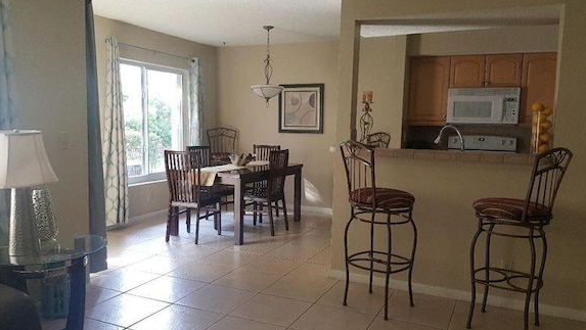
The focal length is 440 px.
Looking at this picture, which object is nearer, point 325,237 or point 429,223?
point 429,223

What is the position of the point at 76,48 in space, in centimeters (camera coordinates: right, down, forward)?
(-162, -87, 334)

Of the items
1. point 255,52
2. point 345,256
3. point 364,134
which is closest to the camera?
point 345,256

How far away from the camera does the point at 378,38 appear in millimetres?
5513

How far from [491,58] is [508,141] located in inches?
39.3

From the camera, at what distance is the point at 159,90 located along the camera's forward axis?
20.2 feet

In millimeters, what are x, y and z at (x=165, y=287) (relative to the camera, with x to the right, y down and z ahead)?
(-996, 957, 3451)

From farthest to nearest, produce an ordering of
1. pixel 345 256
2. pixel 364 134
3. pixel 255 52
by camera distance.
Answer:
pixel 255 52
pixel 364 134
pixel 345 256

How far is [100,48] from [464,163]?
4.11 meters

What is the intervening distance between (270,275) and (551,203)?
2200 millimetres

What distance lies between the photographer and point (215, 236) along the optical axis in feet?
16.5

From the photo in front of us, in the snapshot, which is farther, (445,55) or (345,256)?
(445,55)

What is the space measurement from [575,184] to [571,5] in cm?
117

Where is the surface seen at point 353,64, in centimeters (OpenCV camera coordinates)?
(48, -80, 353)

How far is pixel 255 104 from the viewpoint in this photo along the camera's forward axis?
22.4 feet

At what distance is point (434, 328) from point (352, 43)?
218cm

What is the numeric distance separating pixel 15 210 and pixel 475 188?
2911 millimetres

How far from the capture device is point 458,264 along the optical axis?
3.28 m

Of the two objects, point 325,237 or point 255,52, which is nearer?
point 325,237

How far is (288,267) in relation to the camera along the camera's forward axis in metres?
3.99

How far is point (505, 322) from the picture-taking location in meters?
2.92

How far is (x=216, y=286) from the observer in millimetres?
3480

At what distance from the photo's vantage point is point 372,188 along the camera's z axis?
2932mm
